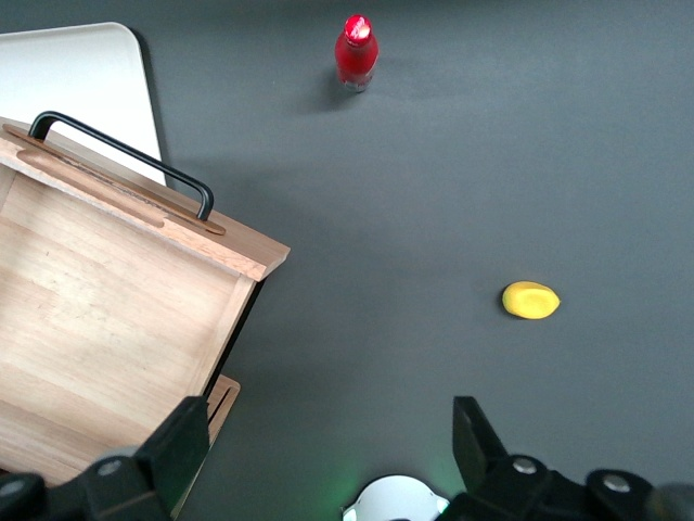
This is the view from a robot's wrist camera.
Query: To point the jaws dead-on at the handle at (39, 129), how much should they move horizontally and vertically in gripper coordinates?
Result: Move 0.264 m to the left and 0.140 m up.
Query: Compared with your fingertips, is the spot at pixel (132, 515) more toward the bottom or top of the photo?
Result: The spot at pixel (132, 515) is closer to the bottom edge than the fingertips.
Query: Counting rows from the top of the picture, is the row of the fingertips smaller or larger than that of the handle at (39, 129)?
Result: The row number is larger for the fingertips.
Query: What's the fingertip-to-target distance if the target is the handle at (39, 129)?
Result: Around 0.374 m, I'd say.
